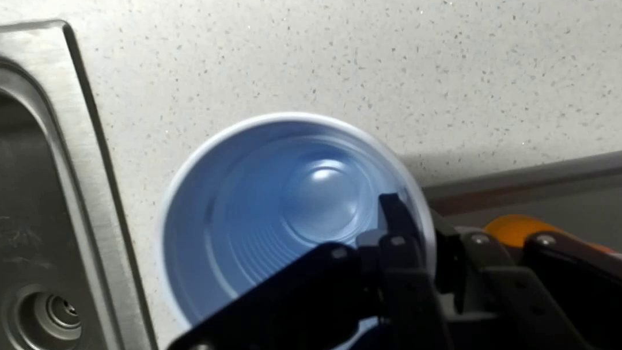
How far does pixel 228,7 lie from the point of view of this shot? Reply in plain English.
=> The depth of pixel 228,7 is 296 millimetres.
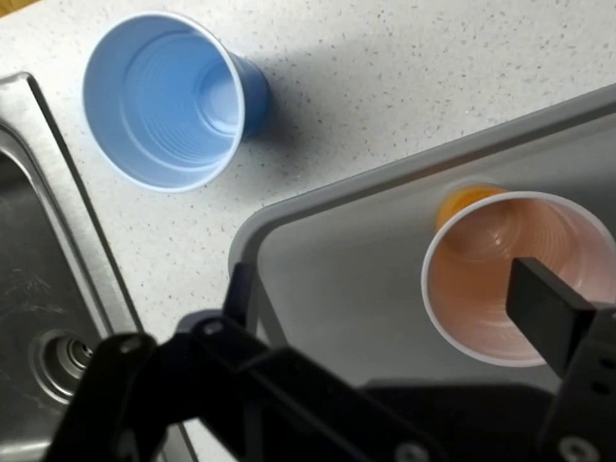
How far does pixel 54,271 lie from the point of view of this shot? Reply in plain English.
=> The depth of pixel 54,271 is 572 millimetres.
